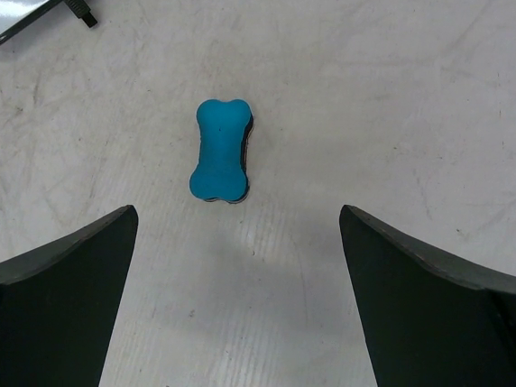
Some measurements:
**Sideways, where's the blue eraser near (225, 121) compared to the fingertips?**
Something like 0.9 cm left.

**In the direction the gripper is pointing, how far off is the blue eraser?**
Estimated 10.4 cm.

